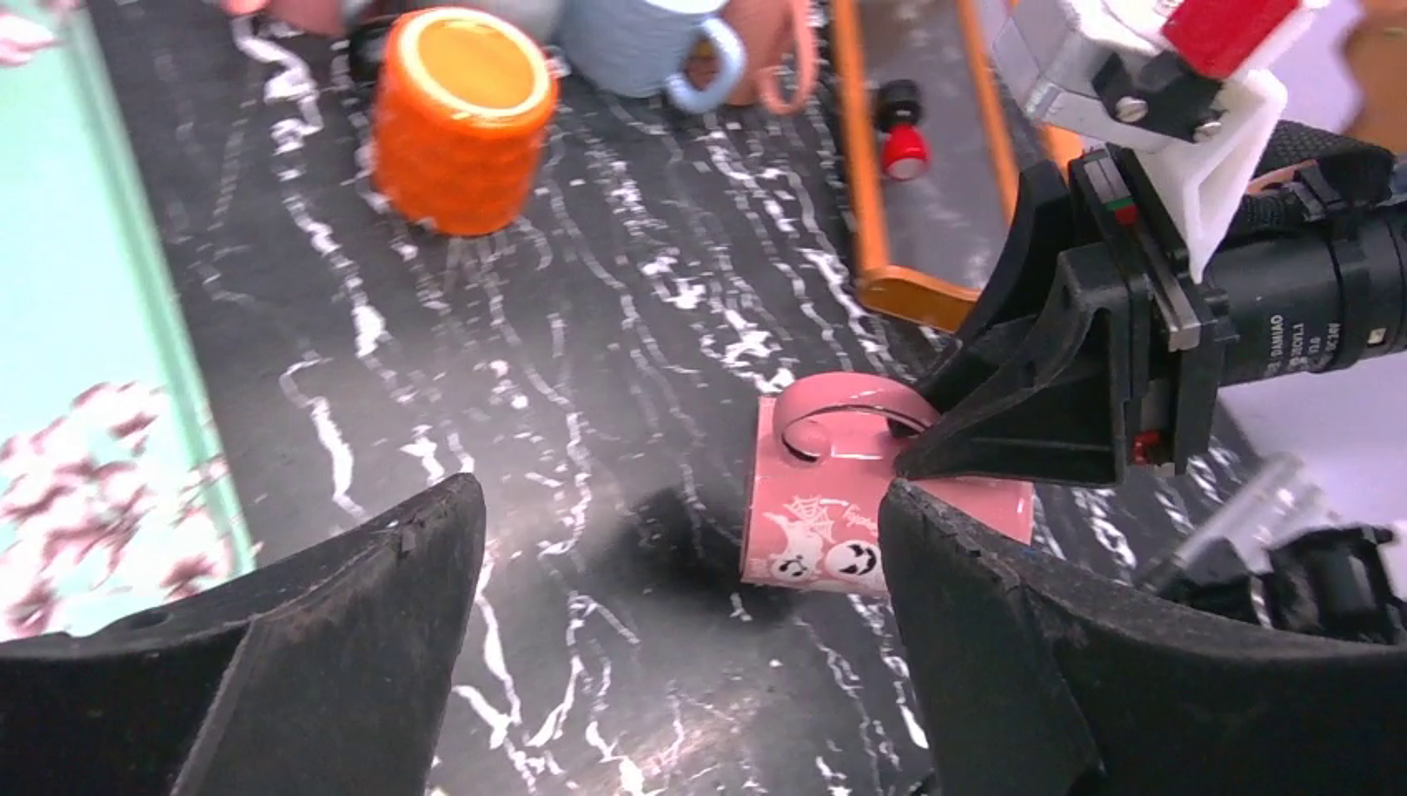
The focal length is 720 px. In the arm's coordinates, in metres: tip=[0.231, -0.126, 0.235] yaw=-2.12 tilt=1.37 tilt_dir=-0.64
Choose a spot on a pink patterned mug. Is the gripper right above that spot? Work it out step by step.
Pink patterned mug: pixel (828, 446)
Going straight down, the gripper lands at: (469, 641)
Error right in the picture: about 0.110 m
Error up in the picture: about 0.067 m
Picture right, in the arm's axes = (cos(yaw), sin(yaw)) = (cos(-2.12), sin(-2.12)) = (-0.522, -0.853)
Picture up, in the arm's axes = (-sin(yaw), cos(yaw)) = (0.853, -0.522)
Move = error right * picture right + error up * picture up = 0.110 * (-0.522, -0.853) + 0.067 * (0.853, -0.522) = (0.000, -0.129) m
Goal = tip + move = (0.231, -0.126) + (0.000, -0.129) = (0.231, -0.255) m
Length of the move = sqrt(0.000^2 + (-0.129)^2) = 0.129 m
Lined up (within 0.02 m)? 0.129 >= 0.02, so no
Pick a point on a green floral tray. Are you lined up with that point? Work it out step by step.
Green floral tray: pixel (125, 534)
Going straight down, the gripper lands at: (469, 641)
Error right in the picture: about -0.141 m
Error up in the picture: about 0.030 m
Picture right, in the arm's axes = (cos(yaw), sin(yaw)) = (cos(-2.12), sin(-2.12)) = (-0.522, -0.853)
Picture up, in the arm's axes = (-sin(yaw), cos(yaw)) = (0.853, -0.522)
Move = error right * picture right + error up * picture up = -0.141 * (-0.522, -0.853) + 0.030 * (0.853, -0.522) = (0.099, 0.105) m
Goal = tip + move = (0.231, -0.126) + (0.099, 0.105) = (0.330, -0.021) m
Length of the move = sqrt(0.099^2 + 0.105^2) = 0.144 m
Lined up (within 0.02 m)? 0.144 >= 0.02, so no
